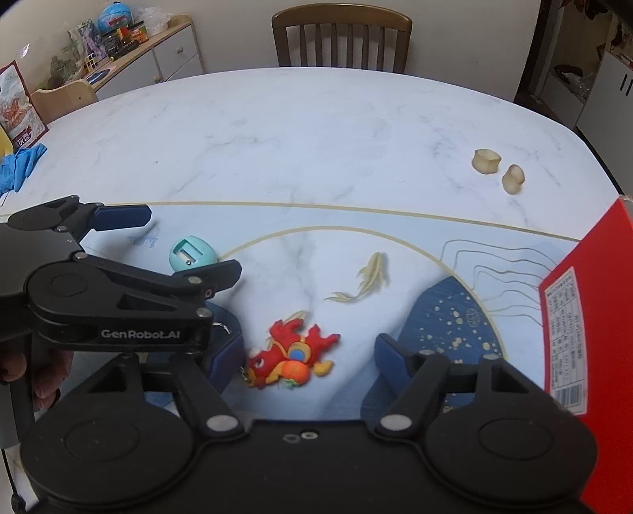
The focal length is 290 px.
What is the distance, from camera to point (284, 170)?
25.6cm

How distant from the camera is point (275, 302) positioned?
19.1cm

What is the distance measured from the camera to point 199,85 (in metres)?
0.380

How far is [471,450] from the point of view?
43 mm

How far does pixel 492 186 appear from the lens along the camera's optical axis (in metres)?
0.240

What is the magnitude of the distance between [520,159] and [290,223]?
28.1 centimetres

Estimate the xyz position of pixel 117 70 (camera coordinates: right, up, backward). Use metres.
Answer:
(-0.483, 0.499, -0.489)

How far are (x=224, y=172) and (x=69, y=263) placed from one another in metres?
0.180

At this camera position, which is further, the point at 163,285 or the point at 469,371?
the point at 163,285

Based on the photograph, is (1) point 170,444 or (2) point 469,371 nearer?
(1) point 170,444

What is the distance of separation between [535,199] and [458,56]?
0.970m

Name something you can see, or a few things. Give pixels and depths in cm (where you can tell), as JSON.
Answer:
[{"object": "plush toy", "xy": [291, 352], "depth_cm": 16.0}, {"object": "box", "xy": [586, 316]}, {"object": "egg-shaped sharpener", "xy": [193, 253], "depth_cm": 19.2}, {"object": "table", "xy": [317, 131], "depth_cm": 28.6}]

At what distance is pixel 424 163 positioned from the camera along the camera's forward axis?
0.255 m

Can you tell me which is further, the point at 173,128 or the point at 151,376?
the point at 173,128

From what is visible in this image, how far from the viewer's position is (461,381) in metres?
0.081

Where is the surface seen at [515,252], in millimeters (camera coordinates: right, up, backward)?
(171, 15, -202)

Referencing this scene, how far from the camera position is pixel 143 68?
1.908ft

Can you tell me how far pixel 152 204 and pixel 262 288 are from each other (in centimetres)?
14.8
